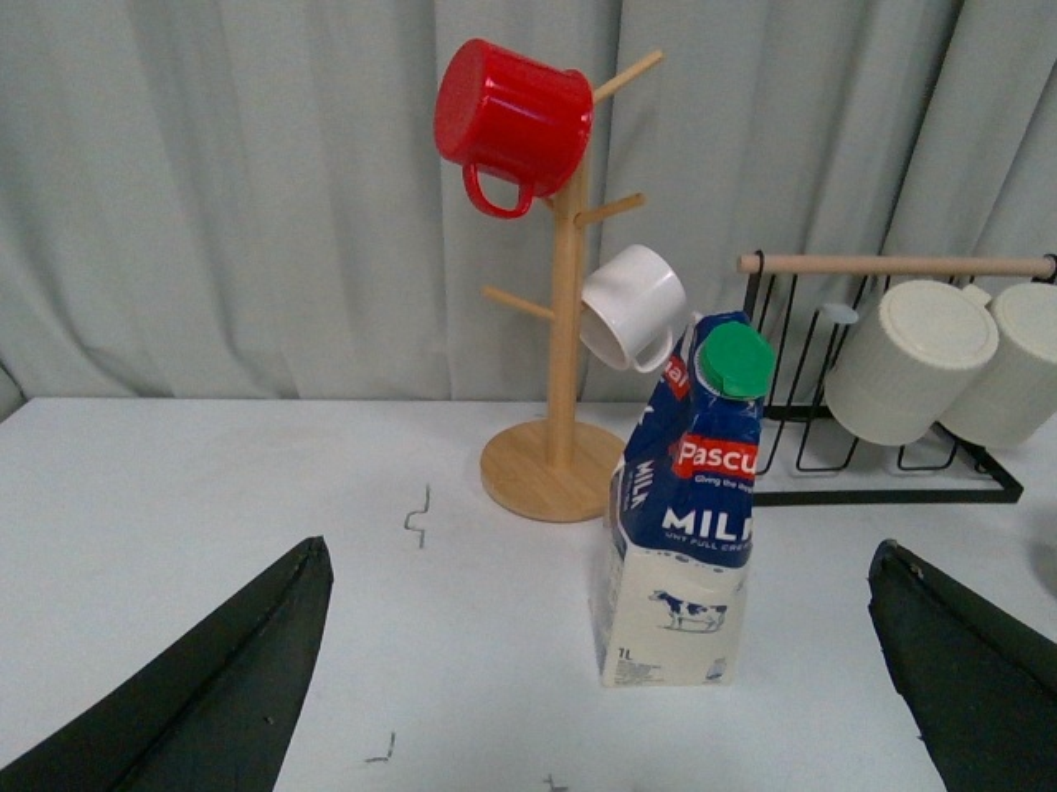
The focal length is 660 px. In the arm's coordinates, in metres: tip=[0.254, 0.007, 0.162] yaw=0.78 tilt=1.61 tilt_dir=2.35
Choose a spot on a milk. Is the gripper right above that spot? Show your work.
Milk: at (681, 497)
Where the gripper would land: below the image
Gap right in the image ~ 0.063 m
Gap up in the image ~ 0.157 m
Image right, in the arm's axes = (cos(yaw), sin(yaw)) = (cos(0.78), sin(0.78)) = (0.711, 0.703)
Image up, in the arm's axes = (-sin(yaw), cos(yaw)) = (-0.703, 0.711)
Move = gap right * image right + gap up * image up = 0.063 * (0.711, 0.703) + 0.157 * (-0.703, 0.711) = (-0.066, 0.156) m
Target = tip + move = (0.254, 0.007) + (-0.066, 0.156) = (0.188, 0.163) m
Length of the move = sqrt((-0.066)**2 + 0.156**2) = 0.169 m
Lined up (within 0.02 m)? 0.169 >= 0.02, so no
